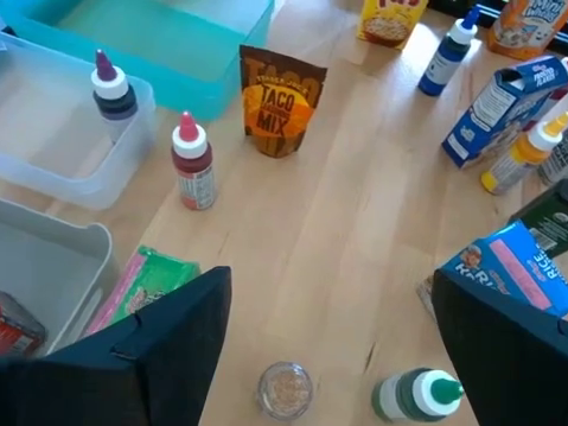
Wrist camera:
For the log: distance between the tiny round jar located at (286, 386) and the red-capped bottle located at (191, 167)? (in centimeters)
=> Around 19.0 cm.
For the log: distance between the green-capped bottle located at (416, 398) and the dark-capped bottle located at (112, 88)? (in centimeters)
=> Around 34.0 cm.
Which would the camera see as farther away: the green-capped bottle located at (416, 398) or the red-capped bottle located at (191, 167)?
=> The red-capped bottle.
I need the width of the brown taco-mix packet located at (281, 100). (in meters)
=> Around 0.073 m.
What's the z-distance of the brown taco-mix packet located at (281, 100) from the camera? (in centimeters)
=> Around 37.1 cm.
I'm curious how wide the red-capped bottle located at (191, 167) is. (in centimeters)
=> Around 3.3 cm.
